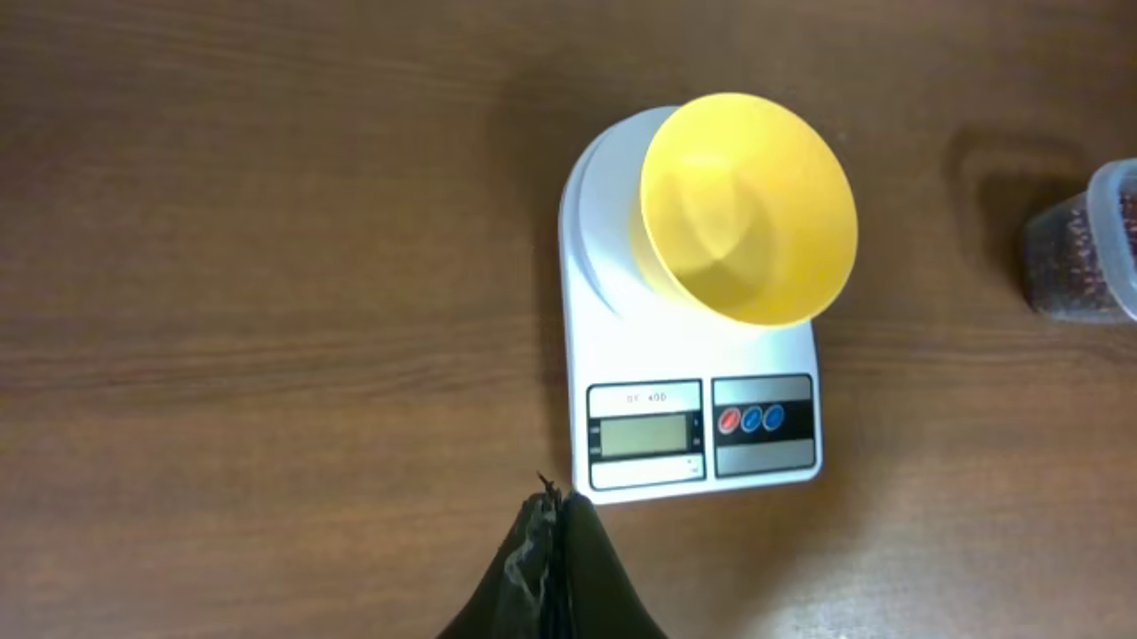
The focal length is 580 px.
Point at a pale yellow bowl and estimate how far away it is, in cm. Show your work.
Pixel: (743, 224)
Edge pixels: (641, 174), (856, 245)
Span in the image = sqrt((856 - 641)**2 + (245 - 174)**2) = 226 px
Physical span ~ 11.4 cm
Depth = focal length * physical span / span in the image = 580 * 11.4 / 226 = 29.3 cm
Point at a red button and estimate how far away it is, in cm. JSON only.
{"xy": [732, 416], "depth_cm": 32.4}
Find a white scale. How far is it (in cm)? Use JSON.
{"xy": [693, 384], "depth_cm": 31.9}
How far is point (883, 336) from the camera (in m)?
0.39
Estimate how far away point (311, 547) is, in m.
0.27
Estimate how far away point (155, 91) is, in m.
0.29
